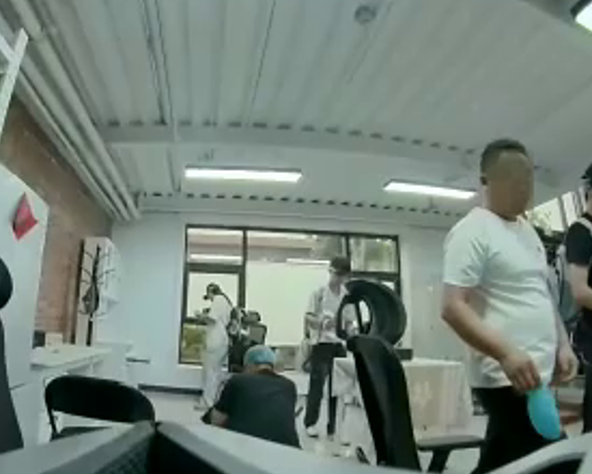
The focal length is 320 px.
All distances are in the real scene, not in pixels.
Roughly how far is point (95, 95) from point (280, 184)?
265.9 centimetres

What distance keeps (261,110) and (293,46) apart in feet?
2.532

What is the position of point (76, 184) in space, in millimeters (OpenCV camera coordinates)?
(-2204, -613, 2816)

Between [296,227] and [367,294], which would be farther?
[296,227]

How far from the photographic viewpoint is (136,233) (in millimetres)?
4255

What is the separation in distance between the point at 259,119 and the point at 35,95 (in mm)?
1960

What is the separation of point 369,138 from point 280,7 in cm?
175.9

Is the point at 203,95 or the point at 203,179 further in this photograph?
the point at 203,179

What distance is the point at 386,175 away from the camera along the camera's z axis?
4.380 m

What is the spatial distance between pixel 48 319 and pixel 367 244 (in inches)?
180.24

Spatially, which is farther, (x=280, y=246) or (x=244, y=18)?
(x=280, y=246)

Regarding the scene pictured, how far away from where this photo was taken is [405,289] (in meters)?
5.202

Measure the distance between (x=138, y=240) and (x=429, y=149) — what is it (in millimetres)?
3785

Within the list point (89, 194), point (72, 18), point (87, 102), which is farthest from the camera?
point (89, 194)

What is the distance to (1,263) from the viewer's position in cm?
58.7

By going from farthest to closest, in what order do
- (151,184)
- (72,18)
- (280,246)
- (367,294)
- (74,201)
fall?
1. (280,246)
2. (151,184)
3. (74,201)
4. (72,18)
5. (367,294)

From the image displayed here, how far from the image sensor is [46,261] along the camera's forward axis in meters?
2.144

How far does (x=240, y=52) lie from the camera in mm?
2214

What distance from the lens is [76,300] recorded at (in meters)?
2.785

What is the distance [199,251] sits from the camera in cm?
459.0

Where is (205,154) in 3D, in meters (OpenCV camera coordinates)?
(-0.957, -0.948, 3.538)

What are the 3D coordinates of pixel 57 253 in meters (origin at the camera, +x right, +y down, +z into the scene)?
(-2.100, 0.120, 2.358)

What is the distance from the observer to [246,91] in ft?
8.668
